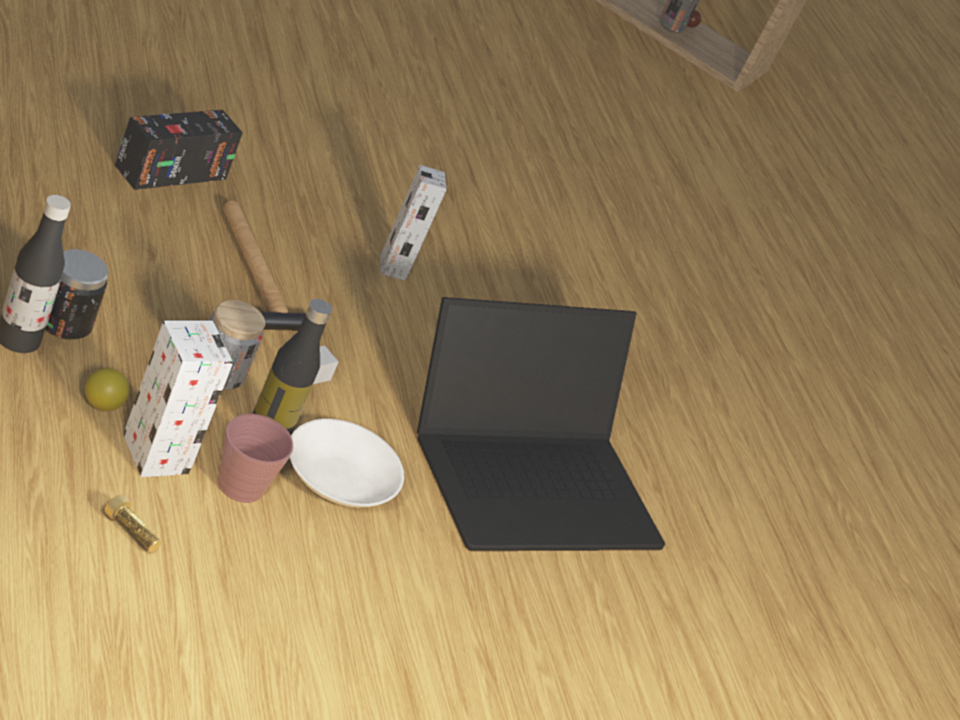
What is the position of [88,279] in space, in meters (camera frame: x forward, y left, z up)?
(2.381, 0.519, 0.107)

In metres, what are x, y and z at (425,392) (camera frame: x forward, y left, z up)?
(2.536, 0.077, -0.046)

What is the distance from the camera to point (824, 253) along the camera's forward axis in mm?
3445

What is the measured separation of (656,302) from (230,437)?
39.56 inches

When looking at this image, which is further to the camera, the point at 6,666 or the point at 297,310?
the point at 297,310

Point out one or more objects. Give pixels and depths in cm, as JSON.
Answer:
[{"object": "hammer", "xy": [261, 274], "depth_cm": 267.3}, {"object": "box", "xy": [178, 149], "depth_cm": 275.1}]

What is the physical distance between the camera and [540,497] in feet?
8.331

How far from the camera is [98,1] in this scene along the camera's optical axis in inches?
123.59

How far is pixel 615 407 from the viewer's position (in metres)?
2.696

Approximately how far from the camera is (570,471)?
2.612m

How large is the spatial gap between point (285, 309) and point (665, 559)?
659mm

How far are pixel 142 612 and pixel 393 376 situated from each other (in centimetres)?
65.2

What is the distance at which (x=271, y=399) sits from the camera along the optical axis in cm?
237.3

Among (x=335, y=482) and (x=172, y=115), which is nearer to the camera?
(x=335, y=482)

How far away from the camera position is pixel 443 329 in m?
2.515

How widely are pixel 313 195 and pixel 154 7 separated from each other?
54.2cm

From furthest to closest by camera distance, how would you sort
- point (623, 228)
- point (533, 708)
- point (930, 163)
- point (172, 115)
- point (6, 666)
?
point (930, 163) → point (623, 228) → point (172, 115) → point (533, 708) → point (6, 666)

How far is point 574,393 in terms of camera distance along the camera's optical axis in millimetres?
2652
